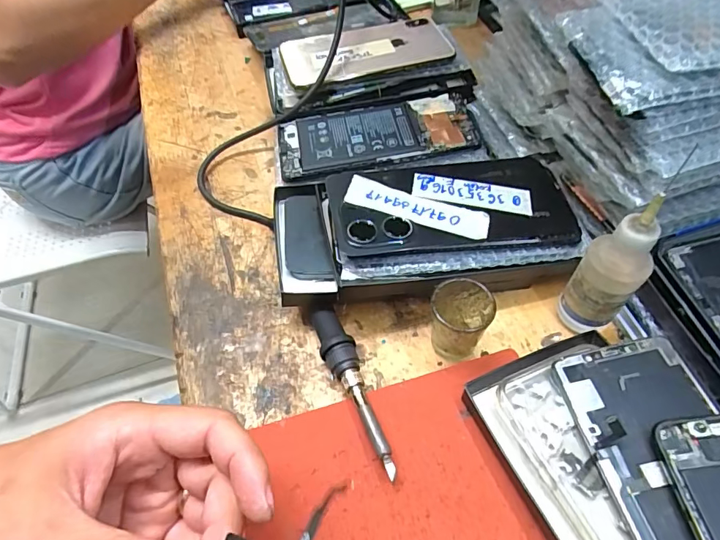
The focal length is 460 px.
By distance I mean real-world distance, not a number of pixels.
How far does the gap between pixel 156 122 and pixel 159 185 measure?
0.09 m

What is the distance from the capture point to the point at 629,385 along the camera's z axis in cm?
25.9

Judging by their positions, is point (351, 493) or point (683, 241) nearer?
point (351, 493)

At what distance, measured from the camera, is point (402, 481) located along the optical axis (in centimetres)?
24.9

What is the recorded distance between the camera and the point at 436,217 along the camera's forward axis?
0.975ft

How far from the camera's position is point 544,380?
27.4cm

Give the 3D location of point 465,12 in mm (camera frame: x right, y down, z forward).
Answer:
(120, -296, 524)

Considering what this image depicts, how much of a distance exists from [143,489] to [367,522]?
11.2 centimetres

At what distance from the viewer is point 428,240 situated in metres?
0.29

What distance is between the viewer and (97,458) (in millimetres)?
188

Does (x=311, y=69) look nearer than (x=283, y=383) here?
No

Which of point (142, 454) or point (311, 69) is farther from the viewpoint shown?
point (311, 69)

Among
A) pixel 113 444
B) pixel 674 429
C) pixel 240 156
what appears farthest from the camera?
pixel 240 156

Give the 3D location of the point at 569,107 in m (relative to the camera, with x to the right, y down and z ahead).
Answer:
(0.135, -0.105, 0.295)

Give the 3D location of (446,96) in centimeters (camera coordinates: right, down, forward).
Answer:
(7.4, -14.7, 38.8)

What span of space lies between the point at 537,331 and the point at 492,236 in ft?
0.24

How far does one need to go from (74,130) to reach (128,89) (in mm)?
96

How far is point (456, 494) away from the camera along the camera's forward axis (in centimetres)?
24.6

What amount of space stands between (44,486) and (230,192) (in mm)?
258

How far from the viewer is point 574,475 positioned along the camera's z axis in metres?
0.24

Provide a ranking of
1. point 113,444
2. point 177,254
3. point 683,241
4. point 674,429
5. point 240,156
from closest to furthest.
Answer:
point 113,444, point 674,429, point 683,241, point 177,254, point 240,156

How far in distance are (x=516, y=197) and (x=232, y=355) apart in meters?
0.22

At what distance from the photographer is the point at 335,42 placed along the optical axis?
1.267 ft
